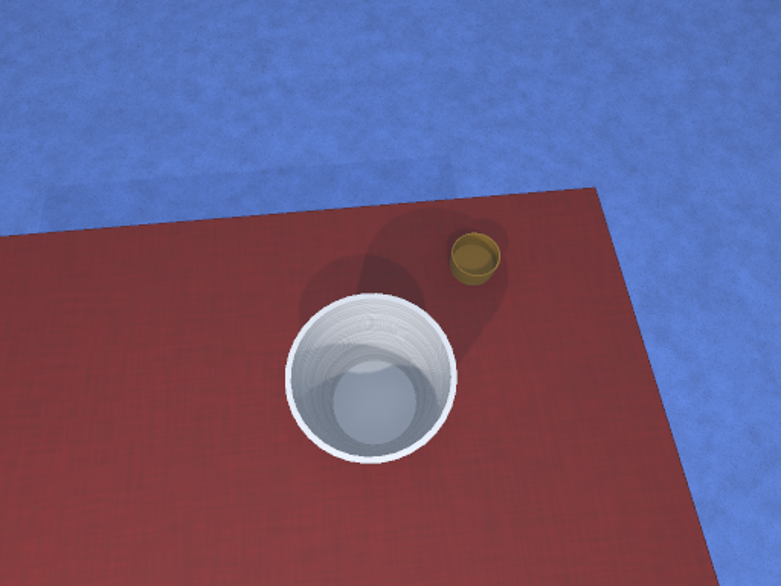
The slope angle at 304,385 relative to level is 81 deg.
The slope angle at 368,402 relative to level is 0 deg.
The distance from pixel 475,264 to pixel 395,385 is 4 inches.
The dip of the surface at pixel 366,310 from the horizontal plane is 81 deg.
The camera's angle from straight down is 22 deg.
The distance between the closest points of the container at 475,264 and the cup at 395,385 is 3 inches.
